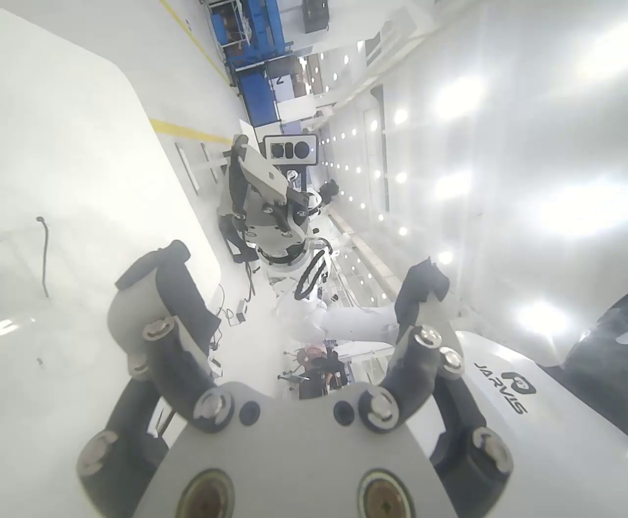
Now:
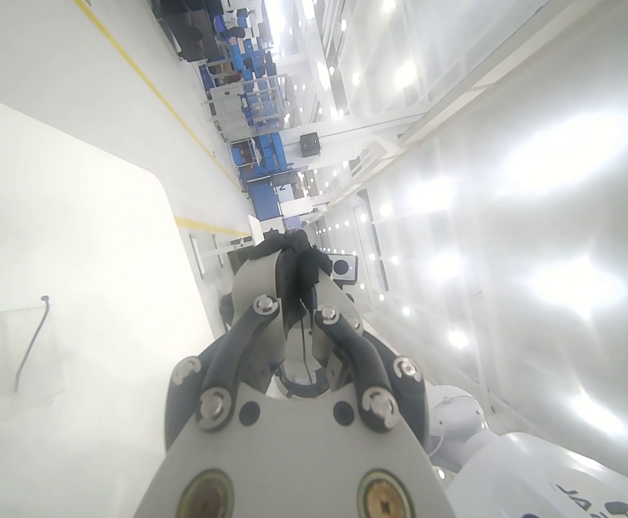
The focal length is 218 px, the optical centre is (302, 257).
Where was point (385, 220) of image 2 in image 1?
[399, 128]
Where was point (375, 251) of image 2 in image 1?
[381, 167]
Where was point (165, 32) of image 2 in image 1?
out of view
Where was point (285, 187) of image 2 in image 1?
[284, 80]
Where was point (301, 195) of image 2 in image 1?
[303, 92]
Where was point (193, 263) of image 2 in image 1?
[186, 178]
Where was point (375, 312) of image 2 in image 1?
[372, 231]
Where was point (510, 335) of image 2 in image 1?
[496, 255]
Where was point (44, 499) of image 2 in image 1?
[99, 365]
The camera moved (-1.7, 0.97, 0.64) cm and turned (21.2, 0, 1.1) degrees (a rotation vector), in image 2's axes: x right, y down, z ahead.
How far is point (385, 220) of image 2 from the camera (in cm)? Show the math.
Same point in image 1: (399, 128)
Lens distortion: small
Corrected for the turn = (399, 128) rotated by (-21.2, 0, -1.1) degrees = (385, 219)
Disparity in y = 219 - 220 = -1 px, too small to triangulate
Depth by eye: about 597.7 cm
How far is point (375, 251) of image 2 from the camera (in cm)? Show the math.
Same point in image 1: (381, 167)
Lens distortion: small
Corrected for the turn = (381, 167) rotated by (-21.2, 0, -1.1) degrees = (374, 251)
Disparity in x = 374 - 375 = -1 px, too small to triangulate
Depth by eye: about 667.3 cm
